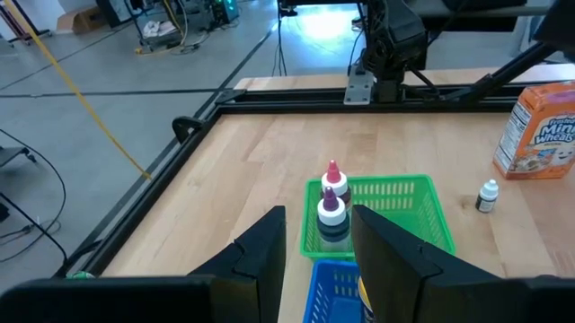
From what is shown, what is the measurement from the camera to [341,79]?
2.175 feet

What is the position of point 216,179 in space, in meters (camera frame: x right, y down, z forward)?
(-0.124, 0.026, 0.494)

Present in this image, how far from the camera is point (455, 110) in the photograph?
20.41 inches

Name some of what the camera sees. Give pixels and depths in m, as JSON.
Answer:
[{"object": "green tray", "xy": [422, 215], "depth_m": 0.348}, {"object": "orange packet", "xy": [539, 126], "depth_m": 0.335}]

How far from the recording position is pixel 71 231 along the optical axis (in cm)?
165.2

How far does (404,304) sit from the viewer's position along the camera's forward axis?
6.7 centimetres

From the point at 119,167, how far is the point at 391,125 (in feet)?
6.797

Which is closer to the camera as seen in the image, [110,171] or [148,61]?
[110,171]

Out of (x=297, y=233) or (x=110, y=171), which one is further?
(x=110, y=171)

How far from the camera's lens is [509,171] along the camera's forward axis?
38.3cm

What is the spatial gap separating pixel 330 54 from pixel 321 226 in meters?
2.884

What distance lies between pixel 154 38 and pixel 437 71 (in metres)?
4.435

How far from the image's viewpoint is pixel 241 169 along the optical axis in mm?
504

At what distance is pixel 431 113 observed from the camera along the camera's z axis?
1.746 ft

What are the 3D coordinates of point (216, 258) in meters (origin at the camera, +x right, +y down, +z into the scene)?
(-0.017, 0.022, 0.066)

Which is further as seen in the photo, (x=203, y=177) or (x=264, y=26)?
(x=264, y=26)

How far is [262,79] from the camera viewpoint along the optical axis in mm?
738

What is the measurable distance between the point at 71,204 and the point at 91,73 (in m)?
2.696
